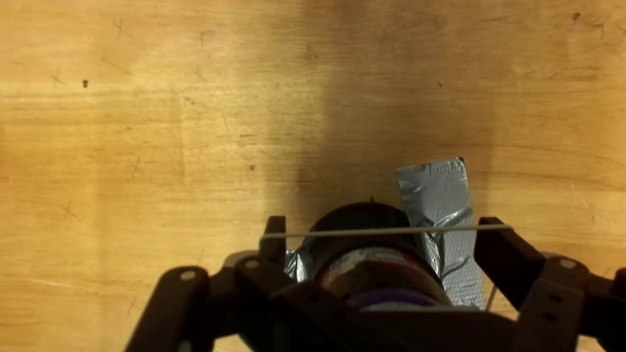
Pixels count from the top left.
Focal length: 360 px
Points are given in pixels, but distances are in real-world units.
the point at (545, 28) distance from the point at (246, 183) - 24.0 cm.
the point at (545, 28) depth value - 25.0 cm.
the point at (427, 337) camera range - 8.6 cm.
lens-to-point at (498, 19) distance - 25.2 cm.
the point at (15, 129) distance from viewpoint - 28.6 cm.
